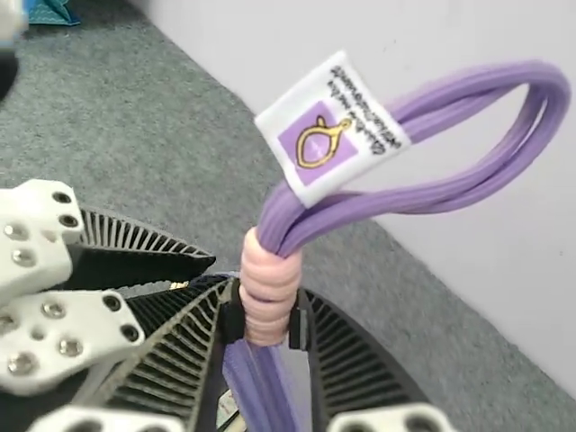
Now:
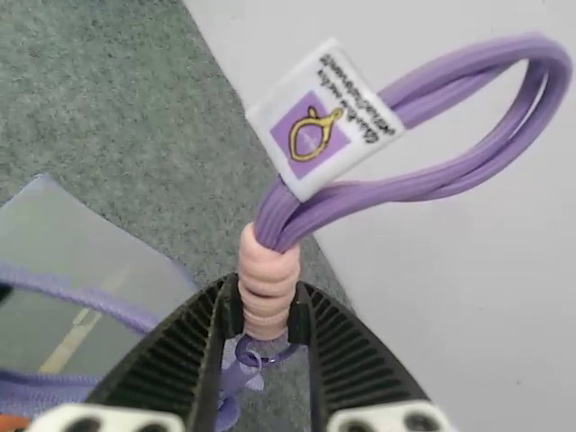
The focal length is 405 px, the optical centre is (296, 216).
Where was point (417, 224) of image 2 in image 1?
[421, 146]
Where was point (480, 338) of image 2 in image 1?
[513, 226]
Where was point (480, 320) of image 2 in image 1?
[506, 209]
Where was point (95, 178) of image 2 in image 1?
[147, 199]
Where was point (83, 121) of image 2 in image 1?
[123, 159]
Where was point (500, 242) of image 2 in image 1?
[497, 133]
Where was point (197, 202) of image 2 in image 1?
[232, 194]
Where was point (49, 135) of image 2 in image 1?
[102, 178]
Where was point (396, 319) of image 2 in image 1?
[436, 238]
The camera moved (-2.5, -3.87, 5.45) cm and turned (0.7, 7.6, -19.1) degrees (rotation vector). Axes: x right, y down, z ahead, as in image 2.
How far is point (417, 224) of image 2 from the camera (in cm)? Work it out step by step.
Match in image 1: (421, 146)
Lens distortion: small
Corrected for the turn = (421, 146) rotated by (-0.7, -7.6, 19.1) degrees = (379, 188)
Disparity in x = 379 - 417 = -38 px
Pixels from centre = 379 - 296 = 83 px
Depth = (focal length * move right - pixels from centre * move ahead) / disparity = (405 * (-2.5) - 83 * 5.45) / (-38) = (-1012.5 - 452.35) / (-38) = -1464.85 / (-38) = 38.5 cm
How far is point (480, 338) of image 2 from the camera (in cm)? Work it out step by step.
Match in image 1: (513, 226)
Lens distortion: small
Corrected for the turn = (513, 226) rotated by (-0.7, -7.6, 19.1) degrees = (434, 288)
Disparity in y = 288 - 338 = -50 px
Pixels from centre = 288 - 216 = 72 px
Depth = (focal length * move down - pixels from centre * move ahead) / disparity = (405 * (-3.87) - 72 * 5.45) / (-50) = (-1567.35 - 392.4) / (-50) = -1959.75 / (-50) = 39.2 cm
